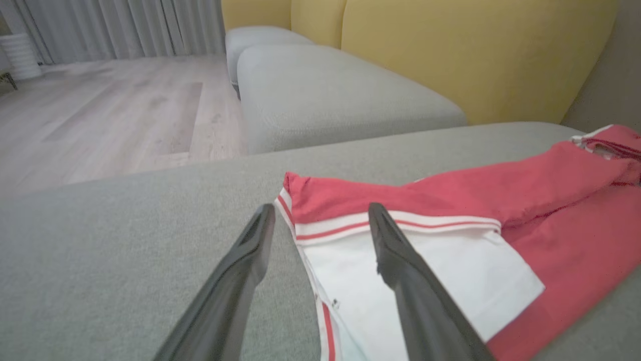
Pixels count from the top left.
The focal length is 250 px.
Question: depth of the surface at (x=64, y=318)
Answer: 153 mm

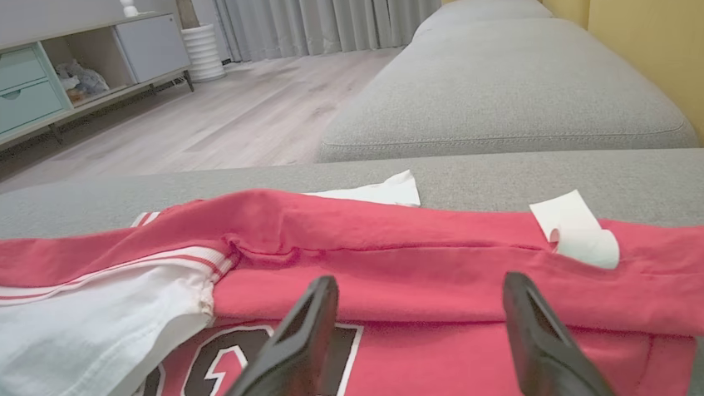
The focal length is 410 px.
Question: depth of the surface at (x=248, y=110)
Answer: 2386 mm

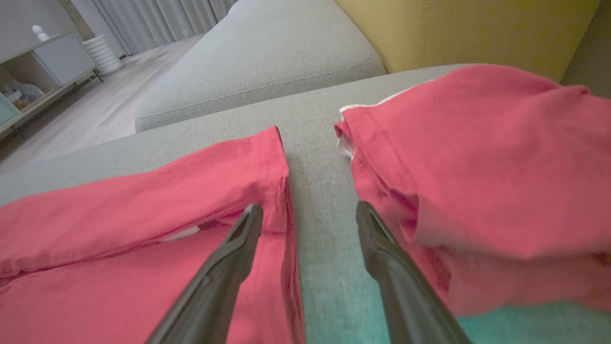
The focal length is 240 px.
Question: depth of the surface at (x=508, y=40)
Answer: 348 mm

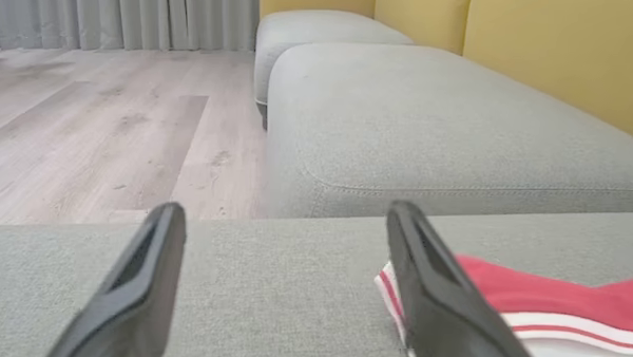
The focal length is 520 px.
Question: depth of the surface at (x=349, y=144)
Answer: 697 mm

